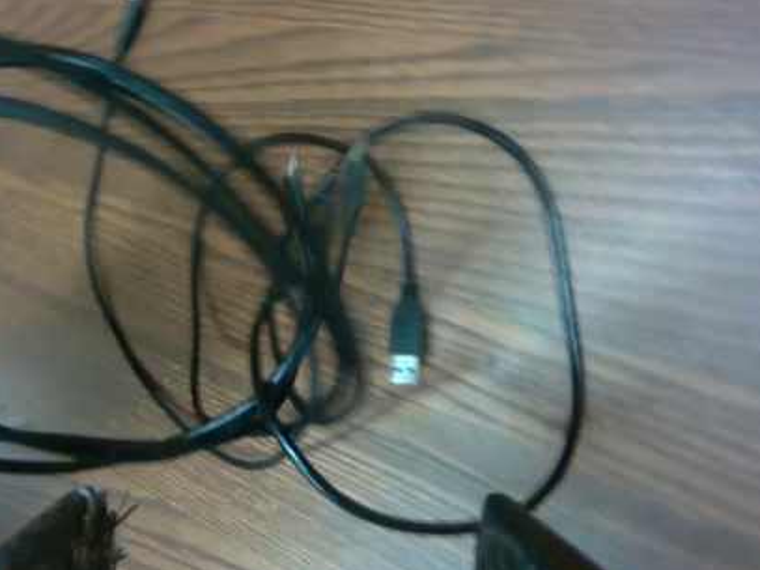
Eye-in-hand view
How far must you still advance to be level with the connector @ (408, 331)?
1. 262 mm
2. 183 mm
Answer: 2.
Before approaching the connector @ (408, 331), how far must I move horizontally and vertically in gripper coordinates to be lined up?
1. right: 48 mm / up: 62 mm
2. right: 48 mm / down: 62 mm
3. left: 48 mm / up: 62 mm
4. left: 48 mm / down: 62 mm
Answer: 2.
